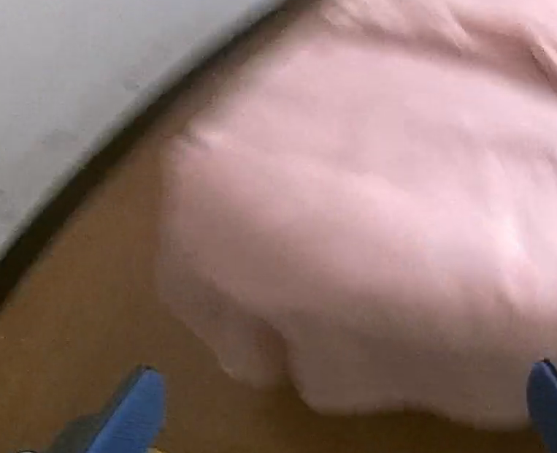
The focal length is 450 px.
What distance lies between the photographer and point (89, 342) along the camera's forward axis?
0.78 metres

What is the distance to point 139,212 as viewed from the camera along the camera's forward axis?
3.142ft

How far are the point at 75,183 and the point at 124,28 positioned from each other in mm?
396

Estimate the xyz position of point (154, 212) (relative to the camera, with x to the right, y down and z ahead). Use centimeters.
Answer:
(-27.0, -3.0, 94.6)

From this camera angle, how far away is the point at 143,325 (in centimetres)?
77.4

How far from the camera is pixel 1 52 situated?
736 mm

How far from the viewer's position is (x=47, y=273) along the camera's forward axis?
0.90 meters

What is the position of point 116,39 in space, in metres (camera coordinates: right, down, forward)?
(-0.412, -0.457, 0.989)

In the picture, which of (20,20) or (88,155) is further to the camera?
(88,155)

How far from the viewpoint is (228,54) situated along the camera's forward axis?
1335 mm

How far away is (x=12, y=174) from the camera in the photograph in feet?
2.85

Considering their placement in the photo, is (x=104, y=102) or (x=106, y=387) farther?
(x=104, y=102)

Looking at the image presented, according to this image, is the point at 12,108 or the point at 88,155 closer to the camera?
the point at 12,108

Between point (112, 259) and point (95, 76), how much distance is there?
1.460 feet

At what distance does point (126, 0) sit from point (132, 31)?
0.09 meters

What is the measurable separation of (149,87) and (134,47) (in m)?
0.13

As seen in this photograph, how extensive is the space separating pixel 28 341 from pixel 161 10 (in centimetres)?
86.3

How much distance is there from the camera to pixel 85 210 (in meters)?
1.00

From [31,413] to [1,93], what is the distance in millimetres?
626

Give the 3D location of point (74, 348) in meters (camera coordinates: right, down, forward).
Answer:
(-0.398, 0.226, 0.773)

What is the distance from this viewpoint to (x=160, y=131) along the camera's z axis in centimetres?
113.4
